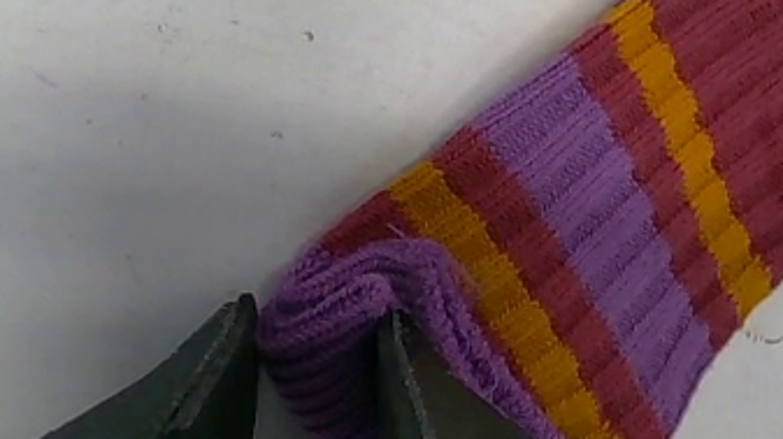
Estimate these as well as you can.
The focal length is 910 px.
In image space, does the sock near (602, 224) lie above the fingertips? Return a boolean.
True
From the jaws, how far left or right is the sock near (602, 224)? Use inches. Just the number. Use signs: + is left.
-2.1
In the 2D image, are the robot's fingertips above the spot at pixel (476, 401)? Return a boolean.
True
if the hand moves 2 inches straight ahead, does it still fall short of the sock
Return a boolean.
False
